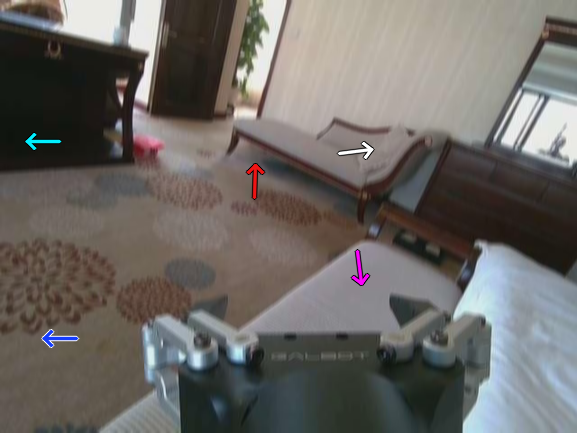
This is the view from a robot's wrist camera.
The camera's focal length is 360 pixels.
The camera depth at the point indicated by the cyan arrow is 2.3 meters.
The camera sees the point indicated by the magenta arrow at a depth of 1.2 meters.
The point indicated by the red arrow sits 3.5 meters from the camera.
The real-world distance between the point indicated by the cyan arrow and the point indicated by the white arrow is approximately 2.6 meters.
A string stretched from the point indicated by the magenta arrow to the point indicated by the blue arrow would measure 1.1 meters.
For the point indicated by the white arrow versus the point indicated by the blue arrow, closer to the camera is the point indicated by the blue arrow.
